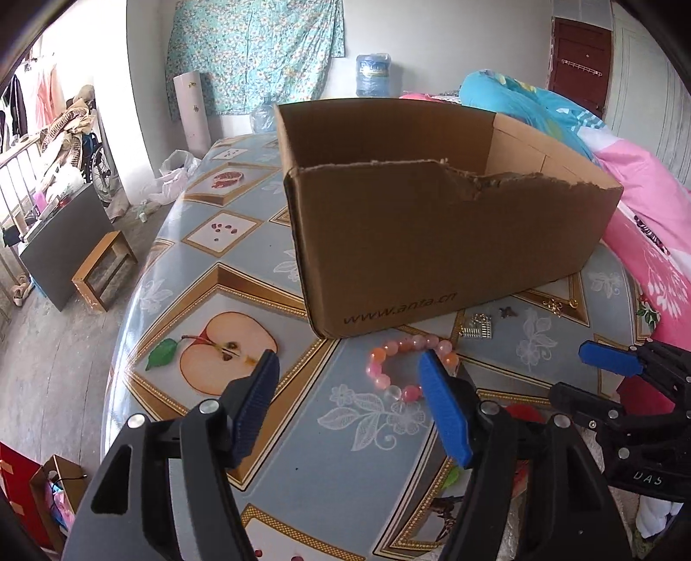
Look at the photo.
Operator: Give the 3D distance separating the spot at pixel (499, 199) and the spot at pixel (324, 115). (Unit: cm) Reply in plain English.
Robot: distance from the spot at pixel (499, 199) to the spot at pixel (324, 115) is roughly 21.9cm
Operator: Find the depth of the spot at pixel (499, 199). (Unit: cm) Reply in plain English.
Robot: The camera is separated from the spot at pixel (499, 199) by 10.7cm.
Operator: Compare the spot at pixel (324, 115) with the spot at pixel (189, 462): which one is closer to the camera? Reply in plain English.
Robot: Between the spot at pixel (189, 462) and the spot at pixel (324, 115), the nearer to the camera turns out to be the spot at pixel (189, 462).
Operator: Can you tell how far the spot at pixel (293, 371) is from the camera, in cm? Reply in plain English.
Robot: The spot at pixel (293, 371) has a depth from the camera of 15.2cm.
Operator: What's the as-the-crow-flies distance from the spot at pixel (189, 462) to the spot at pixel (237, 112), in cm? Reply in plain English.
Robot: A straight line from the spot at pixel (189, 462) to the spot at pixel (237, 112) would be 219.3cm long.
